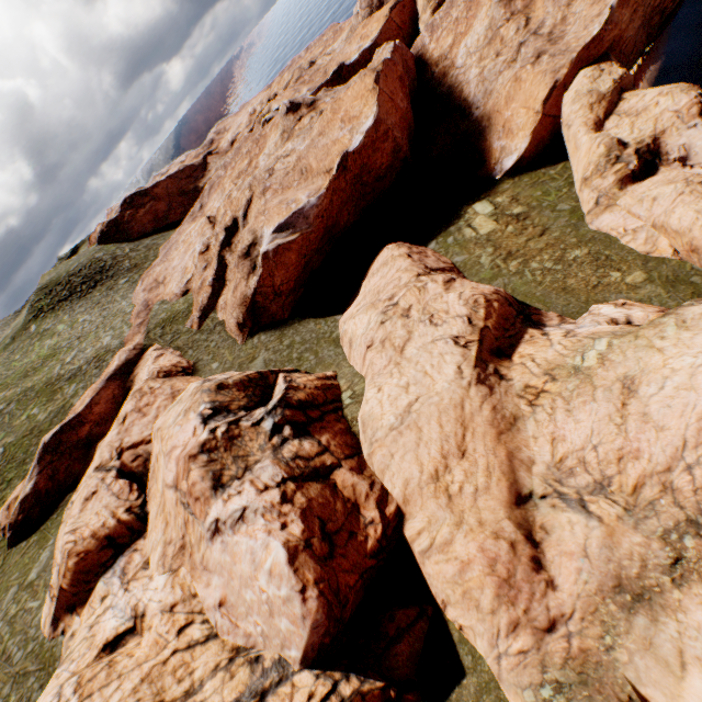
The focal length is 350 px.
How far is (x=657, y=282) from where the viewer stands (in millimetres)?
18656

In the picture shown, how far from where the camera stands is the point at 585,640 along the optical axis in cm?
1127

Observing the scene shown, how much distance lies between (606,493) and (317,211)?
26.7m

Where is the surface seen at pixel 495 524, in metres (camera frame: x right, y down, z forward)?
(5.49, 6.62, 13.36)

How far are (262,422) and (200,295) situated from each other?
2340 centimetres

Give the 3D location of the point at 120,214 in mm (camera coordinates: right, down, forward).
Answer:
(-40106, -23721, 60969)

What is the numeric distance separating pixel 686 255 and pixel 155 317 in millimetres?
44160

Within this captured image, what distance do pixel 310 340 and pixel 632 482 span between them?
68.5ft

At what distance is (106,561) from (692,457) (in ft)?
87.0

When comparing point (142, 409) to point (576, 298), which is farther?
point (142, 409)

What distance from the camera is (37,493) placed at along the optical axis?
2667 centimetres

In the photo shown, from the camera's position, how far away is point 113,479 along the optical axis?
73.0 feet

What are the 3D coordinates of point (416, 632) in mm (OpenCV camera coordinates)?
(2469, 10646, 13281)

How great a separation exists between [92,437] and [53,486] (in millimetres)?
4211

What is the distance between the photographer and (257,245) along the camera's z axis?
3042 cm

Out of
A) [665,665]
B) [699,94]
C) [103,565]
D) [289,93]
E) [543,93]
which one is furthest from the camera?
[289,93]

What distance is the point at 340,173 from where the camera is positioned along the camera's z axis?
3033 centimetres

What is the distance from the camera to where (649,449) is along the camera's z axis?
11.4 metres

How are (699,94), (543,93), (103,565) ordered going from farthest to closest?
(543,93), (699,94), (103,565)

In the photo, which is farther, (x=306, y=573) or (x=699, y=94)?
(x=699, y=94)

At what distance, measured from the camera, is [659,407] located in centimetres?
1145

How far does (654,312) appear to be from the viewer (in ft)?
55.1

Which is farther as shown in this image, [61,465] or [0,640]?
[61,465]
